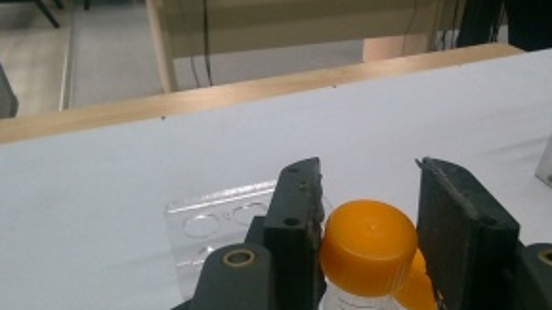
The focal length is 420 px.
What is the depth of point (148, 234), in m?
0.29
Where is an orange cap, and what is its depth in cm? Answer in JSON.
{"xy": [371, 240], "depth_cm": 9.4}
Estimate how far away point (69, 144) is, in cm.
37.3
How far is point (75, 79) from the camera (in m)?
2.16
